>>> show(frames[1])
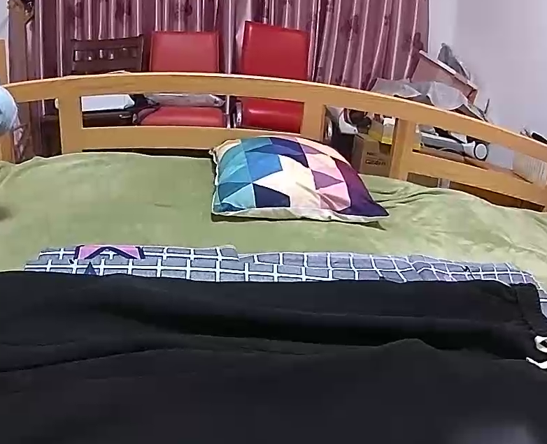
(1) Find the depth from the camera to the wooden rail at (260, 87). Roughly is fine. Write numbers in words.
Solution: One hundred twelve centimetres
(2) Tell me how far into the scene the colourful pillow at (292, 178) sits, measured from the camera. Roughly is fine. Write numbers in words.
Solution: Ninety-one centimetres
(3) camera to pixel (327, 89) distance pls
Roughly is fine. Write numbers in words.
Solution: One hundred fourteen centimetres
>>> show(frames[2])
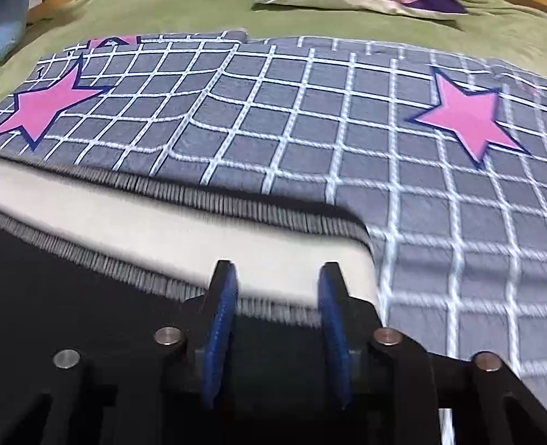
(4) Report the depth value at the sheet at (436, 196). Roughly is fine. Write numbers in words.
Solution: Twenty-two centimetres
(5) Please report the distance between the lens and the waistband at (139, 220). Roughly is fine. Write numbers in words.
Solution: Twenty-one centimetres
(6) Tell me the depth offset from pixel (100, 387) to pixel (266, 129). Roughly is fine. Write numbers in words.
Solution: Twenty-one centimetres
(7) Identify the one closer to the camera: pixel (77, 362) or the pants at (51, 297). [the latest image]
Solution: Pixel (77, 362)
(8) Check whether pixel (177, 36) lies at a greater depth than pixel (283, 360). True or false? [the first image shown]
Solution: True
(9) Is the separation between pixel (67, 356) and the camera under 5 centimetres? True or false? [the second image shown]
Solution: False
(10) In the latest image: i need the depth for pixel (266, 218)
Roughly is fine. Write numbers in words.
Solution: Twenty-one centimetres
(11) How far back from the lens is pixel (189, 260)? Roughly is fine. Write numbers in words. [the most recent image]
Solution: Nineteen centimetres
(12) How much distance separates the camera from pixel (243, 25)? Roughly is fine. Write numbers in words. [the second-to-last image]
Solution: Two hundred twenty-three centimetres
